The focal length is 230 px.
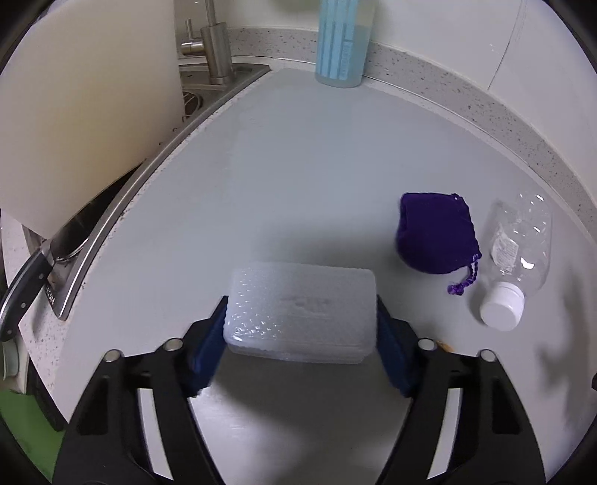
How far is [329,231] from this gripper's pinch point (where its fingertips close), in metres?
0.050

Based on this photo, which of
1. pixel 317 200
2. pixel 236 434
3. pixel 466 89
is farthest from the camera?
pixel 466 89

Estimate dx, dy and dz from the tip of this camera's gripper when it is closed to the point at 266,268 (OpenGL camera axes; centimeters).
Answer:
(-1.4, 2.3, 2.8)

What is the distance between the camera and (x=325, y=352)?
8.9cm

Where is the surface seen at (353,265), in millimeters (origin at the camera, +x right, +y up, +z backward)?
(35, -15, -141)

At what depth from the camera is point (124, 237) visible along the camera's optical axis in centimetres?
14.6

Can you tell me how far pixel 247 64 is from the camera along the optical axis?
0.857ft

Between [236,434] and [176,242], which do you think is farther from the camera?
[176,242]

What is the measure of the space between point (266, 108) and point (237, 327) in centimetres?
21.6

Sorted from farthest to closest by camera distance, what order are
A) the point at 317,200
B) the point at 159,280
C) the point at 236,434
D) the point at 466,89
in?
the point at 466,89 > the point at 317,200 > the point at 159,280 > the point at 236,434

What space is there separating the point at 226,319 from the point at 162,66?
10.02 inches

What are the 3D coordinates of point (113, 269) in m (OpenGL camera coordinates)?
(-0.142, -0.022, -0.134)

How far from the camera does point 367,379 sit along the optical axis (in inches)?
4.34

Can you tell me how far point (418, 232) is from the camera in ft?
0.438

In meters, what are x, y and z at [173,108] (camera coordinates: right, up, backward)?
(-0.151, 0.162, -0.214)

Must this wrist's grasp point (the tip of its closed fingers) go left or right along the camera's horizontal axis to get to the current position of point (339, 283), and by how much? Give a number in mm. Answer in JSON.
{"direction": "right", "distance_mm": 19}

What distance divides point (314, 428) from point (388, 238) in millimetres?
131

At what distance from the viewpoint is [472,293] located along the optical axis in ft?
0.431

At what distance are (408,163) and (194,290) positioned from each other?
0.199m

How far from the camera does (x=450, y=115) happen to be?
9.09 inches

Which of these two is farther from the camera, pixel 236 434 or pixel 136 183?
pixel 136 183

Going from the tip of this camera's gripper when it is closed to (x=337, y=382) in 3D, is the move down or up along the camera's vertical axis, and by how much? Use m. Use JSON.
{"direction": "down", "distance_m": 0.044}

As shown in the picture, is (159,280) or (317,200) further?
(317,200)

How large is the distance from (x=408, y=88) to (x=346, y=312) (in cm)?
32.0

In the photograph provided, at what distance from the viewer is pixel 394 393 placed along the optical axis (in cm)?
10.5

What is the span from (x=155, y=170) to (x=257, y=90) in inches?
6.12

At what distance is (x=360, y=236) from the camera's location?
0.150m
